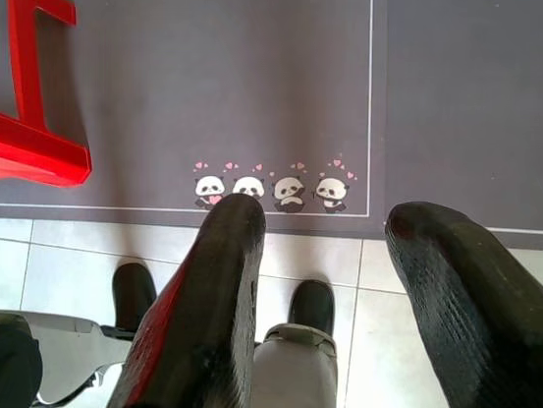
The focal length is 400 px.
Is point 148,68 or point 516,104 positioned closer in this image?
point 516,104

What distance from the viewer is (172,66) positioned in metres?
0.683

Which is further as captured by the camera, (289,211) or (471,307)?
(289,211)

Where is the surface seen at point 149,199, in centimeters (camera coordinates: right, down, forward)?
(-20.7, -0.9, 68.0)

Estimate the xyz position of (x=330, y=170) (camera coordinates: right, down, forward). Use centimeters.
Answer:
(9.5, -5.4, 63.6)

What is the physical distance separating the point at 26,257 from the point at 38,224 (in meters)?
0.063

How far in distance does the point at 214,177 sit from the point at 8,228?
1.301 ft

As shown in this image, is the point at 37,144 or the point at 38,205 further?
the point at 38,205

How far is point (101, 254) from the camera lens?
69.5cm

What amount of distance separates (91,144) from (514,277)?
739 mm

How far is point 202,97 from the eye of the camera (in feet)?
2.205

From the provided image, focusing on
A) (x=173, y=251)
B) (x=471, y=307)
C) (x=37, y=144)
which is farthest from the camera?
(x=173, y=251)

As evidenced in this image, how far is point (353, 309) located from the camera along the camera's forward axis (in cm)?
62.9

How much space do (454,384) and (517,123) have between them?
0.653 metres

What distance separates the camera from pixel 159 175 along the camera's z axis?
0.678m

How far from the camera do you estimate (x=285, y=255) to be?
64.8cm

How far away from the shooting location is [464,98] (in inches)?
24.10

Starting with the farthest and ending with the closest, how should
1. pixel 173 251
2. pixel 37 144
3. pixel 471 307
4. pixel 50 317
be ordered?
pixel 173 251
pixel 37 144
pixel 50 317
pixel 471 307

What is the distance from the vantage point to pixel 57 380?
390 mm

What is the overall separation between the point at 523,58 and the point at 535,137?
0.124 metres

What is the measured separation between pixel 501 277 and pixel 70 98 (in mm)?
785

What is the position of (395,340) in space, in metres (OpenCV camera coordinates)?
(0.193, 0.212, 0.617)

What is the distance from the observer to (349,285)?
632 mm
